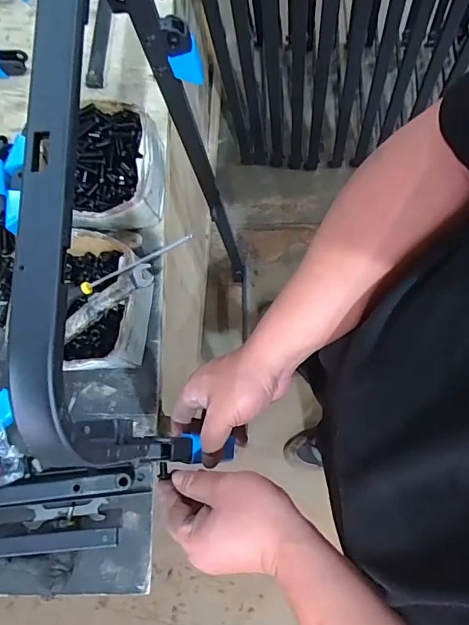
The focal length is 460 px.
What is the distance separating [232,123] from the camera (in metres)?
1.609

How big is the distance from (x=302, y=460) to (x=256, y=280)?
0.557 metres

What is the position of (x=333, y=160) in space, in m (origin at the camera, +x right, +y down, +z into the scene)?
(0.331, -0.504, 1.541)

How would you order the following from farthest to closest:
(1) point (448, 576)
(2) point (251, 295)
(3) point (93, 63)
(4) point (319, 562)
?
(2) point (251, 295)
(3) point (93, 63)
(4) point (319, 562)
(1) point (448, 576)

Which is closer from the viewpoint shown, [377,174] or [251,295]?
[377,174]

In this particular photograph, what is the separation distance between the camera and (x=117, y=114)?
2.061ft

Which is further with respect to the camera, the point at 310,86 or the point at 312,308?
the point at 310,86

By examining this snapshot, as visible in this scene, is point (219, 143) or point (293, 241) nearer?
point (293, 241)

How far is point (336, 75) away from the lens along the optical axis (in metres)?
1.652

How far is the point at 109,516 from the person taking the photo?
1.833 ft

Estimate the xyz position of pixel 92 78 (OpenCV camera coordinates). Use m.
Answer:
(-0.212, -0.349, 0.715)

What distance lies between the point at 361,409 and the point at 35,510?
45.2 centimetres

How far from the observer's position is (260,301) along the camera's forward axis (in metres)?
1.393

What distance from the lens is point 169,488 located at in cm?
42.2

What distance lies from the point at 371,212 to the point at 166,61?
39.7 centimetres

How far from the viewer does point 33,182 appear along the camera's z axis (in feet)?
0.998

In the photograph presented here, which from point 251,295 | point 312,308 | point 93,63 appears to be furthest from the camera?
point 251,295

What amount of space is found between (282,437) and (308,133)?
103.2 cm

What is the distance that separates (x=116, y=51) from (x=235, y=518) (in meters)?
0.692

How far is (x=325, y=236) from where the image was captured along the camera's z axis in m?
0.379

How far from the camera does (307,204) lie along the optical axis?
148.0cm

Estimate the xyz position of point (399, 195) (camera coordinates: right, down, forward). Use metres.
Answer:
(0.122, -0.086, 0.338)

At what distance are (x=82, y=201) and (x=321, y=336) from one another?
371 millimetres
